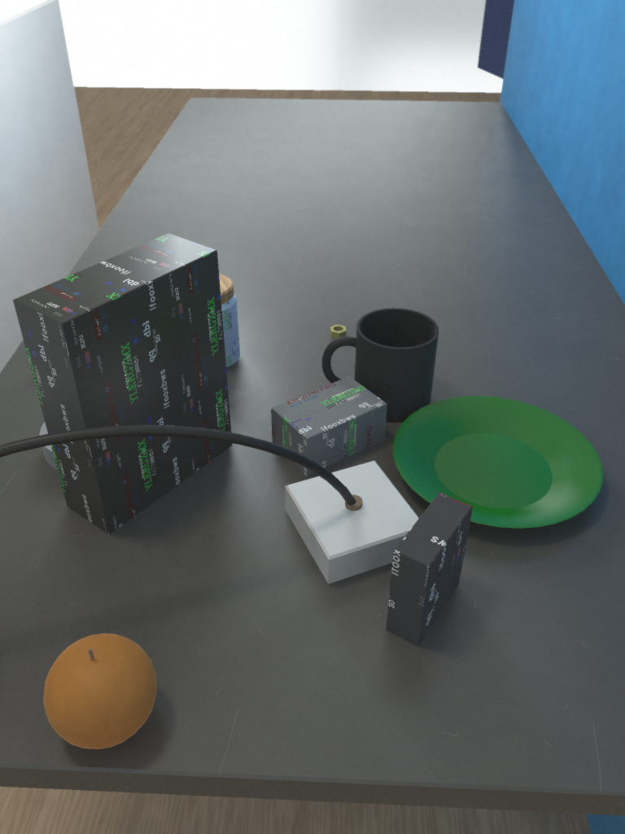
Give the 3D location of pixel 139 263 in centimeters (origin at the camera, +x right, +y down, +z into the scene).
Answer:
(-14.5, -12.9, 62.8)

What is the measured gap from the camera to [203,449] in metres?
0.743

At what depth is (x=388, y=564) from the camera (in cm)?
65.0

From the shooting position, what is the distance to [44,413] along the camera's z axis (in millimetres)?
639

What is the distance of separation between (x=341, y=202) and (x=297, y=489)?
0.805 m

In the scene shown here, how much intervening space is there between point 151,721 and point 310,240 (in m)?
0.848

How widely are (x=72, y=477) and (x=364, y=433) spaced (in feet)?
0.941

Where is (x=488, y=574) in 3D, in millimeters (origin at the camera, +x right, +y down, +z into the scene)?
(151, 135, 641)

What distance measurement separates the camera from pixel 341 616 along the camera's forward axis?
60.5 cm

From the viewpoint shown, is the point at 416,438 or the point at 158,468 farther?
the point at 416,438

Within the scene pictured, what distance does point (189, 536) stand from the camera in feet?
2.219

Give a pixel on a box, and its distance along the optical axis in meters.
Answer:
[427, 568], 0.528 meters

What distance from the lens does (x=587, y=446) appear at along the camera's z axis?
749mm

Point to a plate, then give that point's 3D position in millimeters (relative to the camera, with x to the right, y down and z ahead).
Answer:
(499, 460), at (189, 44, 757)

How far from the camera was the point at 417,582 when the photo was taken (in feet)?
1.781

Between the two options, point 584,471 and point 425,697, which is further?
point 584,471

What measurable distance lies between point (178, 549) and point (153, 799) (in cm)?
68.1

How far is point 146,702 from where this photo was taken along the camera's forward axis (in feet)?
1.634

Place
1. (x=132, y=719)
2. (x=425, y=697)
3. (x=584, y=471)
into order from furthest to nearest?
(x=584, y=471)
(x=425, y=697)
(x=132, y=719)
